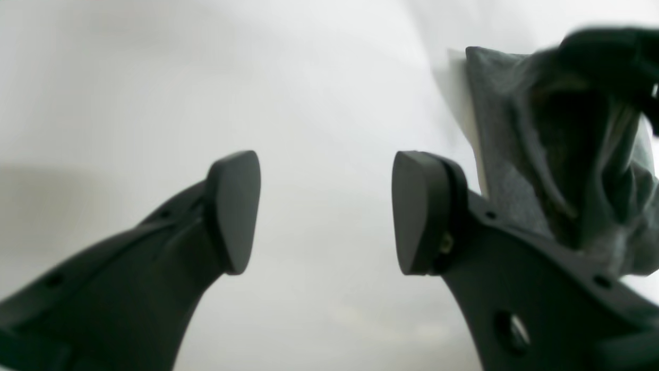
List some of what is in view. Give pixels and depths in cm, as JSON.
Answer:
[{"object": "t-shirt", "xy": [506, 168], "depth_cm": 26.5}]

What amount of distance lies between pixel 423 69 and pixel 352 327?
226mm

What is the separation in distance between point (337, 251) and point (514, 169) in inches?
7.43

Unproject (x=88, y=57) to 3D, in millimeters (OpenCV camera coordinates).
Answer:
(-145, -77, 175)

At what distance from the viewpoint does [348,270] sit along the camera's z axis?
0.206m

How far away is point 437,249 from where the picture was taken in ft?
0.270

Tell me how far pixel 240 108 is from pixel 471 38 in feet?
0.808

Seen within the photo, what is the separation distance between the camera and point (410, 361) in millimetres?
208

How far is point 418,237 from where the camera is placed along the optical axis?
8.2cm

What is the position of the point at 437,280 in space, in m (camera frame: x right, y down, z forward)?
(0.086, 0.076, 0.227)

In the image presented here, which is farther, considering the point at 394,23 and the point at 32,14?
the point at 394,23

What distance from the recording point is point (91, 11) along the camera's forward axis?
17.9 centimetres

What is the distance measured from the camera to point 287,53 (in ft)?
0.725

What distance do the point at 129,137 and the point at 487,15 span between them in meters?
0.354

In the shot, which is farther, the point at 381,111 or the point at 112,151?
the point at 381,111

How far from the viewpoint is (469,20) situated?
296 mm

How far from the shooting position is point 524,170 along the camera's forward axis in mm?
269
